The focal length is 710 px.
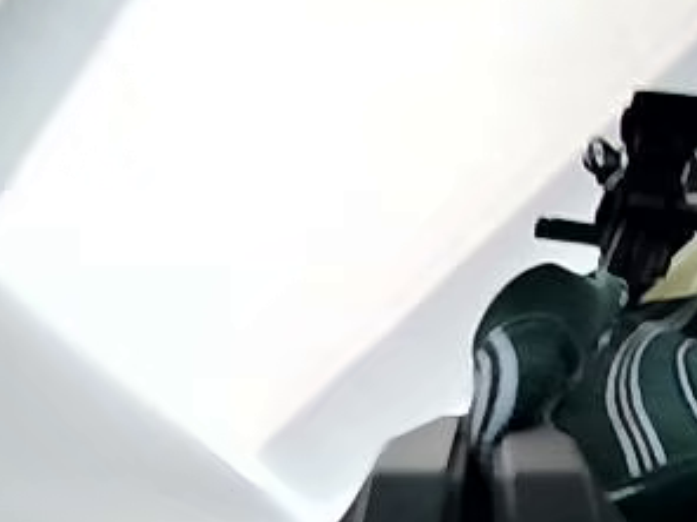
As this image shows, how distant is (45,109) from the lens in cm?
105.3

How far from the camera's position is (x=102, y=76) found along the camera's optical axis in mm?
1021

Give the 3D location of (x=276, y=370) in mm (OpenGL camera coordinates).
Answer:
(-104, -163, -1072)

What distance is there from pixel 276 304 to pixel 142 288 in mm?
197

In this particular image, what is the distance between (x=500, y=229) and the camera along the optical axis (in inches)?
36.58

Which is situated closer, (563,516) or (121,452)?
(563,516)

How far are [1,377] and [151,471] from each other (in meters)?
0.23

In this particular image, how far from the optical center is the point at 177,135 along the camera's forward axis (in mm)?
1014

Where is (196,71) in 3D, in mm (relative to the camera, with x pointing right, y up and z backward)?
(-185, 235, -985)

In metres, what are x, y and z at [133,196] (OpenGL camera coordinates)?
(-0.287, 0.083, -1.055)

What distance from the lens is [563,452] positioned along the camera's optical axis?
77 millimetres

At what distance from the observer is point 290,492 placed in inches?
44.04

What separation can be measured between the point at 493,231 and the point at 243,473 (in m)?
0.56

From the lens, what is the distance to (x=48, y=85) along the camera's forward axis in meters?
1.04

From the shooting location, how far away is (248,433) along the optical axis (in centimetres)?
111.1

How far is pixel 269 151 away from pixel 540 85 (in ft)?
1.18

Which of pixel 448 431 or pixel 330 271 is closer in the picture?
pixel 448 431

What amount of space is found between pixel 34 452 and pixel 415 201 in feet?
1.95

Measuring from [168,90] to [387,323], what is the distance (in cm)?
41.1

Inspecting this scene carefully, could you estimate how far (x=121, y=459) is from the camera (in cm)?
105.6

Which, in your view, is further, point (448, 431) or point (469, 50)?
point (469, 50)
